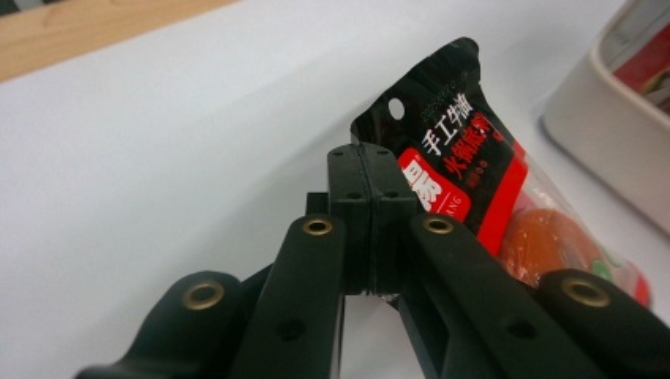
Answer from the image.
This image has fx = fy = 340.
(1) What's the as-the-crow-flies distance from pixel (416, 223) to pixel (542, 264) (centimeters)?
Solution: 7.2 cm
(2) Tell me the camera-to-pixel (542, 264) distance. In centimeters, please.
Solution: 12.2 cm
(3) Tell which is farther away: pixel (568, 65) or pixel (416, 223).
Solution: pixel (568, 65)
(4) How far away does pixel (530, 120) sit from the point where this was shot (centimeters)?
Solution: 20.9 cm
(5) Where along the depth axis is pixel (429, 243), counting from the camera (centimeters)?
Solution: 7.2 cm
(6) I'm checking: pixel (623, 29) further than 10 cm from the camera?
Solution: yes
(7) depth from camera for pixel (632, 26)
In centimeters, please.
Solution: 15.0 cm
